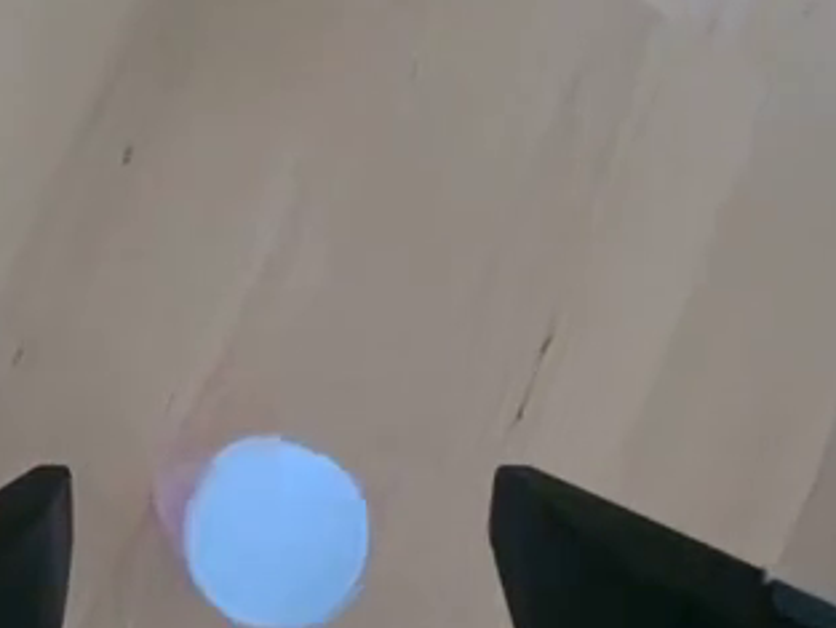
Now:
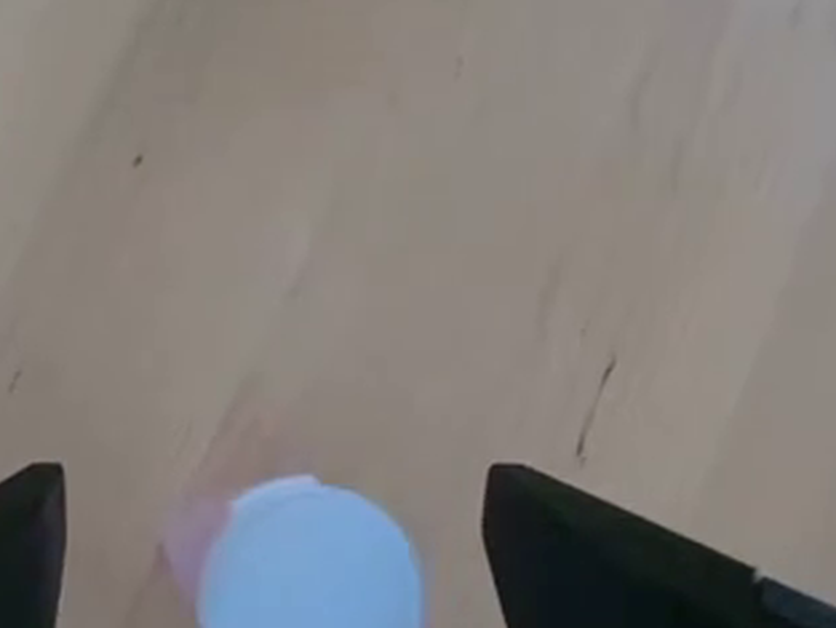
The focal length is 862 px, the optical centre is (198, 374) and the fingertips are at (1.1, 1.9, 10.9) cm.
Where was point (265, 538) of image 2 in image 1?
[240, 492]
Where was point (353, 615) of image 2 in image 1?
[311, 550]
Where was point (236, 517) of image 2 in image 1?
[215, 472]
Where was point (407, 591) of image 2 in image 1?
[357, 534]
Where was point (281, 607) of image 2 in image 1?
[252, 544]
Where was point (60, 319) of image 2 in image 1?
[56, 305]
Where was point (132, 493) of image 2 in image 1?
[122, 457]
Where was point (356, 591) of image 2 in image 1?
[313, 530]
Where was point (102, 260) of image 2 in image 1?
[94, 249]
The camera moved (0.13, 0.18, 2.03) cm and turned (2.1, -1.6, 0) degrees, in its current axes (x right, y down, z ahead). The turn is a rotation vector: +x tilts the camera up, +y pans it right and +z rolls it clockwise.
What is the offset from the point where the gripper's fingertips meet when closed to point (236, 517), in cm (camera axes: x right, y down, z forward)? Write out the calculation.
Match in image 1: (215, 472)
Lens distortion: small, but the shift is too small to rely on once the turn is undone
Depth ≈ 10.1 cm
Right of the camera = (x − centre x) × depth ÷ focal length = (236 − 198) × 10.1 ÷ 862 = 0.4 cm
Down from the camera = (y − centre y) × depth ÷ focal length = (517 − 374) × 10.1 ÷ 862 = 1.7 cm
From the fingertips = (right, down, depth) − fingertips = (0.4, 1.7, 10.1) − (1.1, 1.9, 10.9) = (-0.7, -0.2, -0.8) cm
If I closed now, would that point be between the fingertips? yes
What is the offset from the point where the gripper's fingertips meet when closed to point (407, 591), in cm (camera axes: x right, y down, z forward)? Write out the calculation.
Match in image 1: (357, 534)
Lens distortion: small
Corrected for the turn = (357, 534) rotated by (-2.1, 1.6, 0) degrees = (383, 568)
Disparity in x = 383 − 407 = -24 px
Pixels from centre = 383 − 198 = 185 px
Depth = (focal length × move right − pixels from centre × move ahead) ÷ disparity = (862 × 0.13 − 185 × 2.03) ÷ (-24) = (112.06 − 375.55) ÷ (-24) = -263.49 ÷ (-24) = 11.0 cm
Right of the camera = (x − centre x) × depth ÷ focal length = (407 − 198) × 11.0 ÷ 862 = 2.7 cm
Down from the camera = (y − centre y) × depth ÷ focal length = (591 − 374) × 11.0 ÷ 862 = 2.8 cm
From the fingertips = (right, down, depth) − fingertips = (2.7, 2.8, 11.0) − (1.1, 1.9, 10.9) = (1.6, 0.9, 0.1) cm
If I closed now, would that point be between the fingertips? yes
